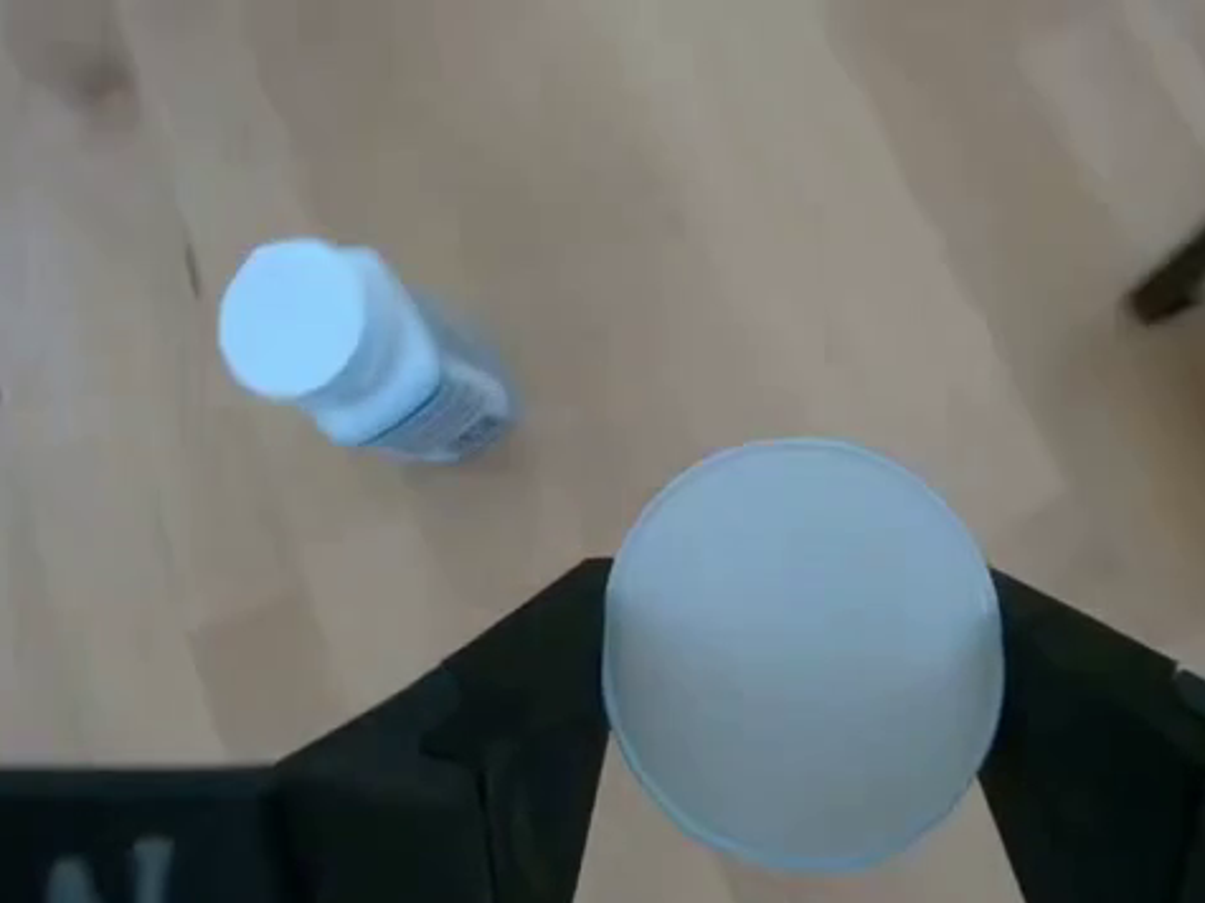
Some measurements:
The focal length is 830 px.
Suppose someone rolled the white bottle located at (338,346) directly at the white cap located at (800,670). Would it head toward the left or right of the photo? right
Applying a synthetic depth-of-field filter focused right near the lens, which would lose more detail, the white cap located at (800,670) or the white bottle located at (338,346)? the white bottle
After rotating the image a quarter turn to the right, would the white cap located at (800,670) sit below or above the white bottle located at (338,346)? below
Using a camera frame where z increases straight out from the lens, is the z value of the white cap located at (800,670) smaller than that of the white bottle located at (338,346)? yes
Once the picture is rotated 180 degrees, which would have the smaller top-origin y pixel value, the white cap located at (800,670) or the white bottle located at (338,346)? the white cap
